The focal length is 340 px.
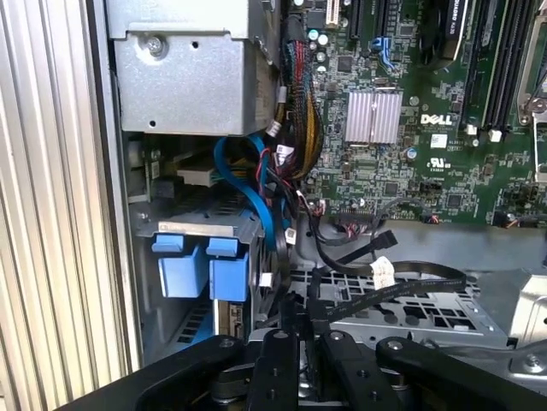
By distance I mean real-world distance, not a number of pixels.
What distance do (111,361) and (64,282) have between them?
0.693ft

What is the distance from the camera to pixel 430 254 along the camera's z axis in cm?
33.5

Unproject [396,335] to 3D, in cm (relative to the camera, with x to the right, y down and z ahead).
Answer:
(9.5, 9.8, 26.2)

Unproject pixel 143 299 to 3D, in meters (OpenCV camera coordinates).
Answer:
(-0.083, 0.057, 0.214)

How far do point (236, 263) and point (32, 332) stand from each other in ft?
1.255

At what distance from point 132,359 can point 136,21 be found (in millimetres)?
189

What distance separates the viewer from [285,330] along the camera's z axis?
0.380 ft

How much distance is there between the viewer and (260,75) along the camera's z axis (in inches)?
7.82

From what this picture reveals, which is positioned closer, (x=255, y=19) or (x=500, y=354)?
(x=255, y=19)

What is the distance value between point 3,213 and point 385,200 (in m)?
0.413

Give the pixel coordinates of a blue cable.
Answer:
(257,206)

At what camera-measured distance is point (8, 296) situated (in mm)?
408

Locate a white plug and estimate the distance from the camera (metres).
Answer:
[382,274], 0.230 metres

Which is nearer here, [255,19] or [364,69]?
[255,19]

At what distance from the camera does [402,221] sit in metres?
0.328

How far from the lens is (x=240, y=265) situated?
7.66 inches

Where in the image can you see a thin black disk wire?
[312,295]

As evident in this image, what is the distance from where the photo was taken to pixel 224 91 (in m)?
0.160

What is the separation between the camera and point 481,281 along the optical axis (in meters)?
0.291
